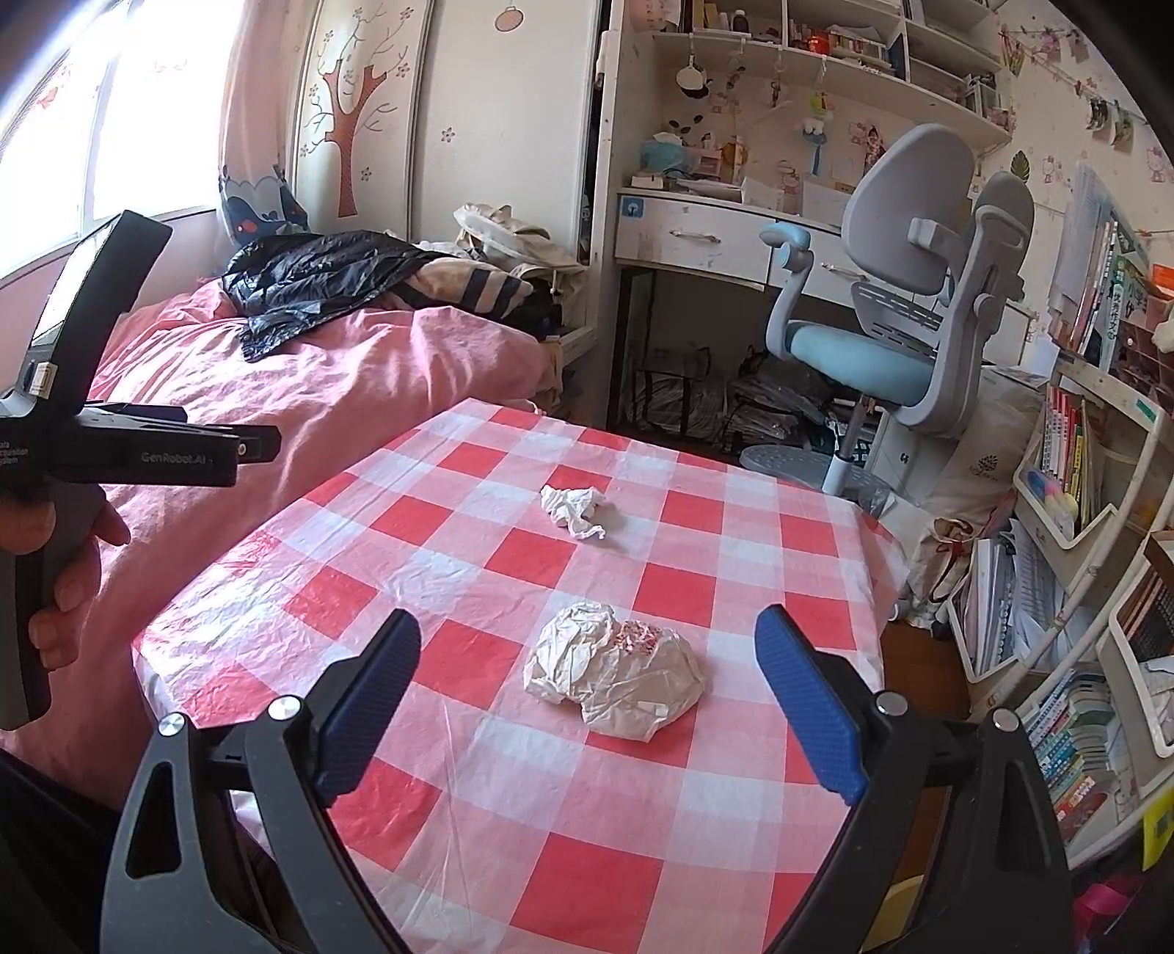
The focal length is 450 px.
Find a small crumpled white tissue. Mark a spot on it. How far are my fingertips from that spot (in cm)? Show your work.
Where the fingertips would meet: at (590, 618), depth ≈ 12.9 cm
Small crumpled white tissue: at (577, 511), depth ≈ 37.5 cm
Ahead = object depth − fingertip depth = 37.5 − 12.9 = 24.6 cm
Right of the fingertips ≈ -0.9 cm
Down from the fingertips ≈ -2.2 cm
Total distance = √(ahead² + right² + down²) = √(24.6² + (-0.9)² + (-2.2)²) = 24.7 cm
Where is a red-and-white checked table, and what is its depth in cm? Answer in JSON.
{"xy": [514, 845], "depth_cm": 16.4}
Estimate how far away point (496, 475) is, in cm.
43.8
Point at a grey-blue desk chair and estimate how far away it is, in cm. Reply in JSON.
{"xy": [903, 323], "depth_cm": 57.1}
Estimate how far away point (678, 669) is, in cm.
24.6
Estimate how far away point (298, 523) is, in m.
0.34
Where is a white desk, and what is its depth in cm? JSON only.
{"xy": [698, 228], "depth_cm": 99.5}
